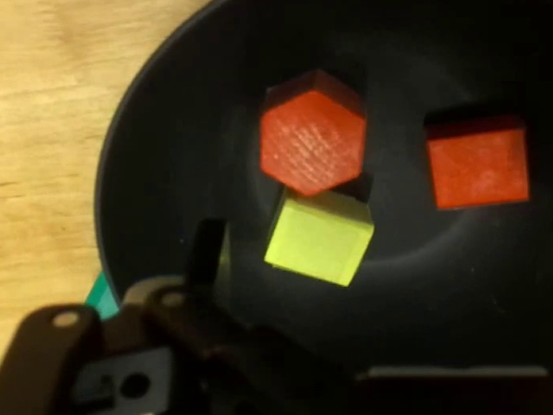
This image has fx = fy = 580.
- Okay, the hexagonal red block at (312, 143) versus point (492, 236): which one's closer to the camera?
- The hexagonal red block at (312, 143) is the nearer one.
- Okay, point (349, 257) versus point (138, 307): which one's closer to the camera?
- Point (138, 307) is the nearer one.
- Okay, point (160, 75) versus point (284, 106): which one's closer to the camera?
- Point (160, 75) is the nearer one.
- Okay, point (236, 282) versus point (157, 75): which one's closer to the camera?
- Point (157, 75) is the nearer one.
